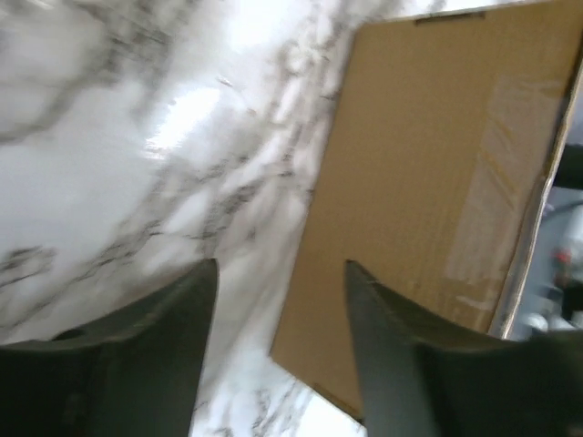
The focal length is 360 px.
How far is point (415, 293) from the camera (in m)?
0.14
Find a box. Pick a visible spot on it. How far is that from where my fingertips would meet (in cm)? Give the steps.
Where the fingertips would meet: pixel (278, 267), depth: about 14.9 cm
Box: pixel (446, 141), depth: about 14.4 cm
Forward = object depth - fingertip depth = 14.4 - 14.9 = -0.5 cm
Right of the fingertips: about 6.8 cm
Down from the fingertips: about -5.2 cm
Total distance = sqrt(forward^2 + right^2 + down^2) = sqrt((-0.5)^2 + 6.8^2 + (-5.2)^2) = 8.6 cm
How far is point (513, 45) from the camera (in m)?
0.13
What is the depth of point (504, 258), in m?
0.13
